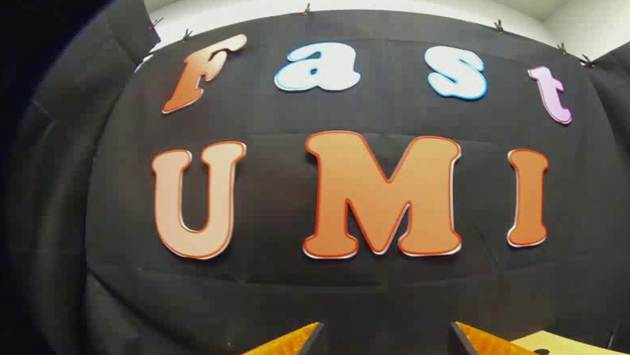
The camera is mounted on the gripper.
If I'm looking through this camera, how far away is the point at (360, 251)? 620 mm.
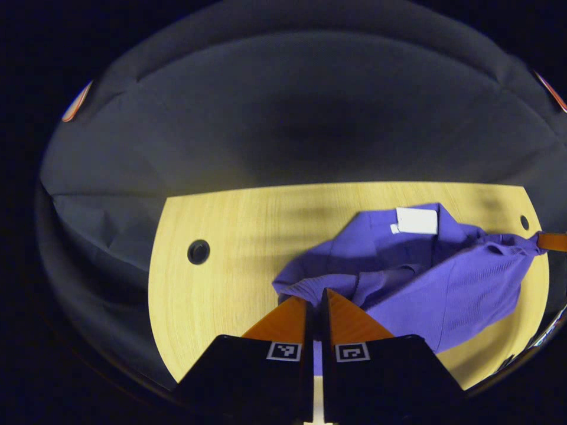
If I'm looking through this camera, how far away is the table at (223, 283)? 313 mm.
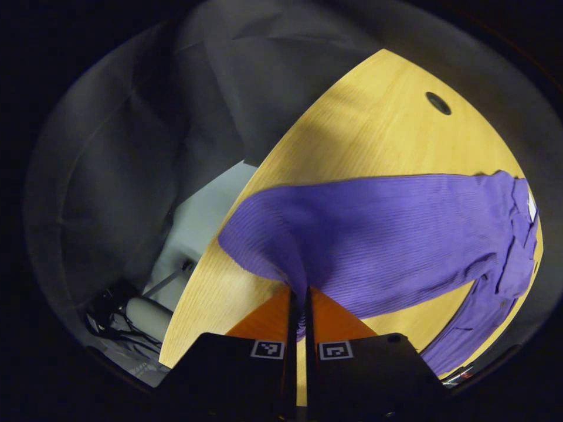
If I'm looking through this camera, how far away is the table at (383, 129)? 161 mm.
